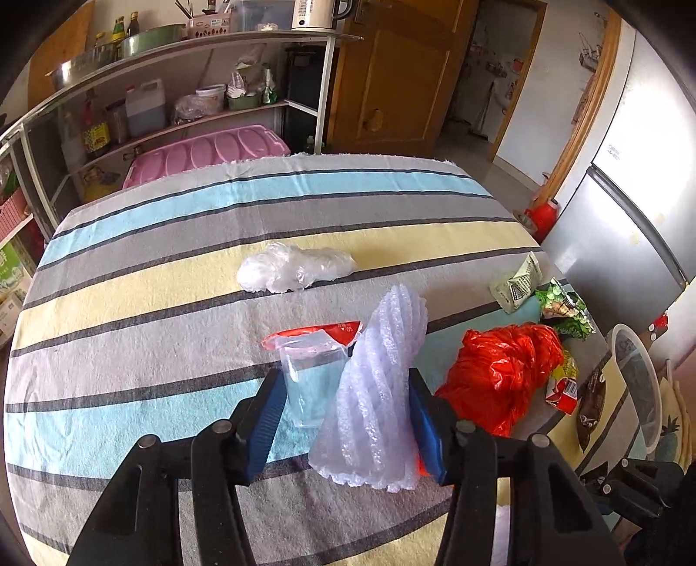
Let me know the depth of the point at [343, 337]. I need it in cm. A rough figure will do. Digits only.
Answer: 12
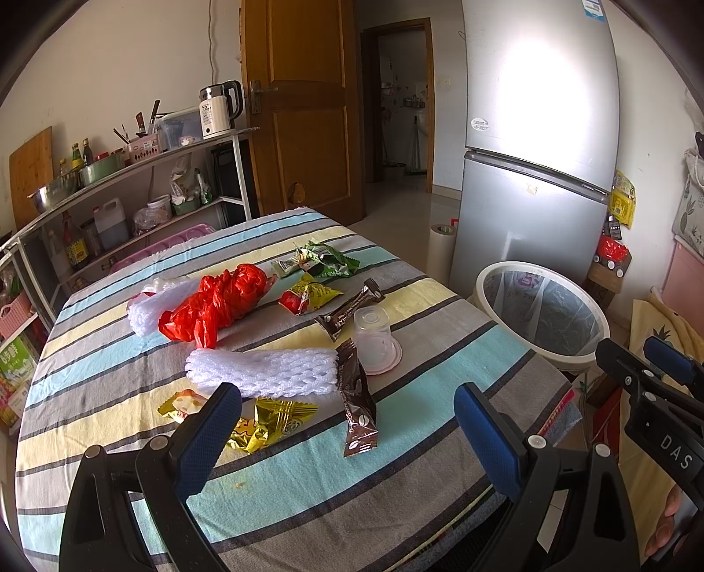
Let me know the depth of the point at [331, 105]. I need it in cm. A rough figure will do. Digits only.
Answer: 124
